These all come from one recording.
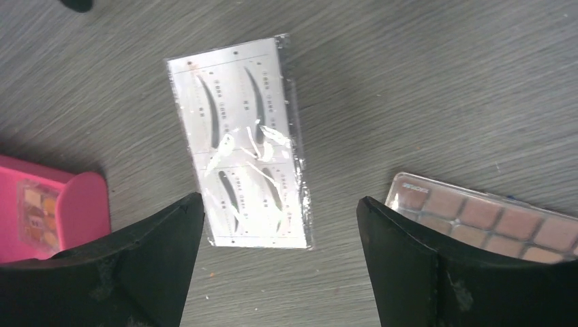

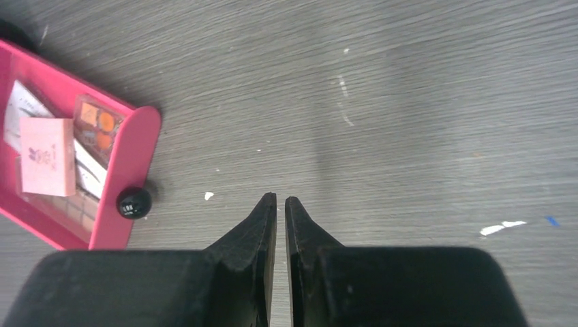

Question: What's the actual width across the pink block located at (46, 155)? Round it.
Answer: 2 in

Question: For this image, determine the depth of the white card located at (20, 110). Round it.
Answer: 12 in

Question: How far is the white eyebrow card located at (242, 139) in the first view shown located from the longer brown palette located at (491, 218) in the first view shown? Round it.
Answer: 7 in

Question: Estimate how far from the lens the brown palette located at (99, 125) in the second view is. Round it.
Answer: 11 in

